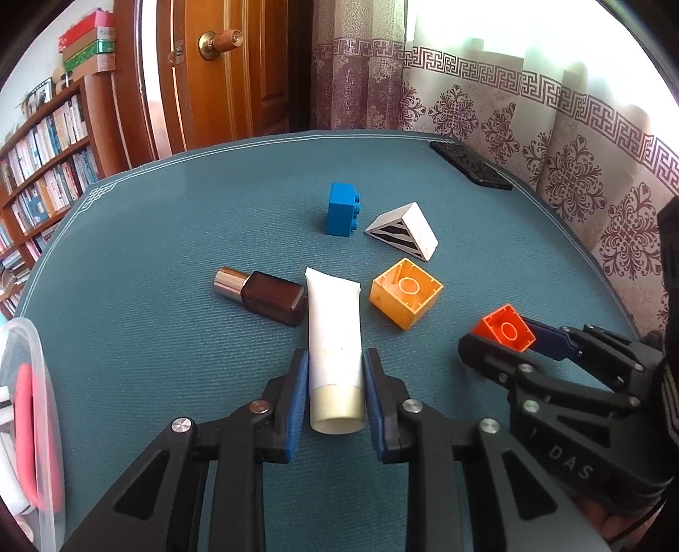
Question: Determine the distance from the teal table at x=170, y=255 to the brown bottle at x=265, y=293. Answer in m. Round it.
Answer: 0.11

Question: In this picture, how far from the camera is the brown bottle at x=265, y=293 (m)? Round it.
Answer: 0.14

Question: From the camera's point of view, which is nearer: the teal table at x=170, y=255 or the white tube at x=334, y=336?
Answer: white tube

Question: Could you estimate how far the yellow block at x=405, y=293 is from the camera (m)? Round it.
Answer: 0.15

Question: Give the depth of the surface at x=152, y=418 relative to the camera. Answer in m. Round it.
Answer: 0.11

